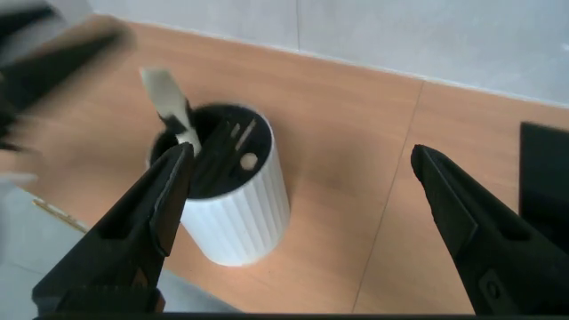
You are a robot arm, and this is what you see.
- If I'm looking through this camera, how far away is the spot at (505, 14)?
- 52.6 centimetres
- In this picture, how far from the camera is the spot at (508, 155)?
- 54.7 centimetres
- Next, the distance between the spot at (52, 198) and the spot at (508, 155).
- 89.3 centimetres
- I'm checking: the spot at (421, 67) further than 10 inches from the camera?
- Yes
